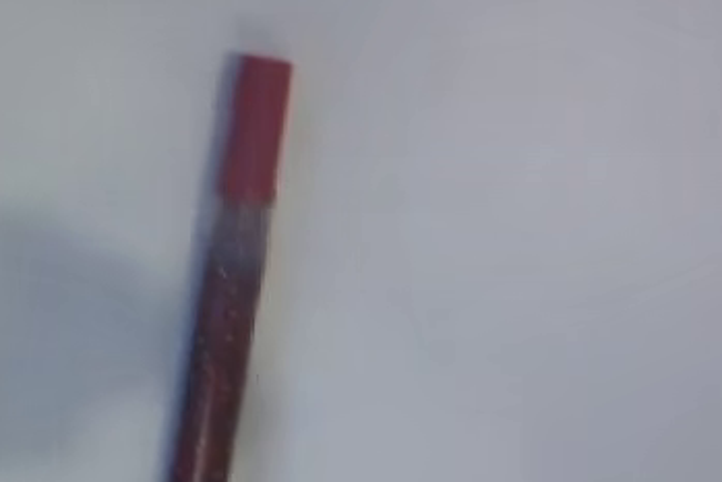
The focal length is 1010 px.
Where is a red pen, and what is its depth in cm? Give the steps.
Position in the image: (247, 185)
Edges: (202, 290), (257, 299)
Size in the image = sqrt((257 - 202)^2 + (299 - 290)^2) = 56 px
Physical size ≈ 1.2 cm
Distance from the camera = focal length * physical size / size in the image = 1010 * 1.2 / 56 = 21.6 cm
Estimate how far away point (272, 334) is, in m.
0.235
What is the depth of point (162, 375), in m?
0.235
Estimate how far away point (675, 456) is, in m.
0.256
